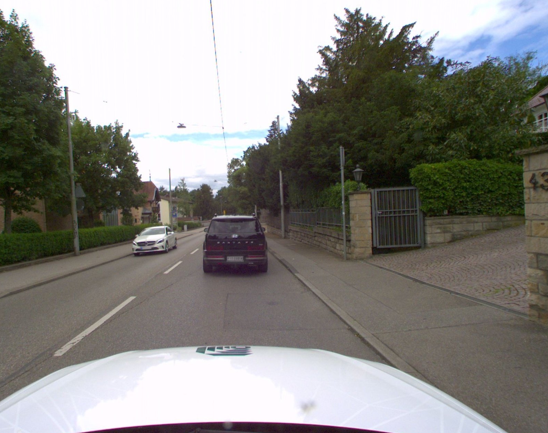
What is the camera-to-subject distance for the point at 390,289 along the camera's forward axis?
6.88m

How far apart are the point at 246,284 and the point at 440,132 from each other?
883cm

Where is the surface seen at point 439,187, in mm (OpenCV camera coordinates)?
(4799, -848, 10961)

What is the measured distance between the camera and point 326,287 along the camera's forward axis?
7.43 metres

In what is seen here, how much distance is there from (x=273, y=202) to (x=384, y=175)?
11.1 m

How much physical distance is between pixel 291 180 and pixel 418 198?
901cm

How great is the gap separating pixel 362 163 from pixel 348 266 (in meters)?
4.69

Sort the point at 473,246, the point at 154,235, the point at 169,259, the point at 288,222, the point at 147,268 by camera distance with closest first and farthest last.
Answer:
the point at 473,246 < the point at 147,268 < the point at 169,259 < the point at 154,235 < the point at 288,222

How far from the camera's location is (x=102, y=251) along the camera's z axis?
18.7m

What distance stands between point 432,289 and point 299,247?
31.4 feet

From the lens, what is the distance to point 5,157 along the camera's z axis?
1196 cm

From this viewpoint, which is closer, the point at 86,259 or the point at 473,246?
the point at 473,246

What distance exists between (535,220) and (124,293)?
269 inches

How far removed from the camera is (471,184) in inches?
433

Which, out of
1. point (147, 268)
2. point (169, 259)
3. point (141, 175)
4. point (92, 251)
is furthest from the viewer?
point (141, 175)

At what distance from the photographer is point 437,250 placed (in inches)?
407

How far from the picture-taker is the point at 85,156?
25.3 meters

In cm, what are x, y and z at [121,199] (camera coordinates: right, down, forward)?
(-1478, -164, 3014)

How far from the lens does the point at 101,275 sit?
956cm

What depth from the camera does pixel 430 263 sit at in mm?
9012

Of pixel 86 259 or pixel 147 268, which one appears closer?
pixel 147 268

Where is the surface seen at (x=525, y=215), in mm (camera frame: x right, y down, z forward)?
(3067, -9, 4767)

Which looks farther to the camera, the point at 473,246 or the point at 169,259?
the point at 169,259
